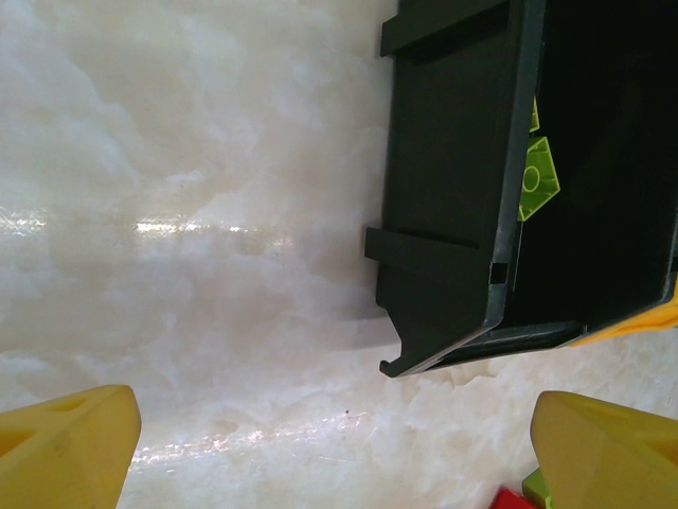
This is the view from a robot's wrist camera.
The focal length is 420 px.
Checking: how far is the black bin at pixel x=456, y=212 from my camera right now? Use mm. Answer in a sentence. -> The black bin at pixel x=456, y=212 lies at roughly 151 mm from the camera.
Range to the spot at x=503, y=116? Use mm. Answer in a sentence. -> The camera is separated from the spot at x=503, y=116 by 126 mm.
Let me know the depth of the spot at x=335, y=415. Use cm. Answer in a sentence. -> The depth of the spot at x=335, y=415 is 20.9 cm.
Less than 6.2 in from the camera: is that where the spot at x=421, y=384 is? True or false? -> false
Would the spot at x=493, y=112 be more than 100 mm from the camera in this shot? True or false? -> true
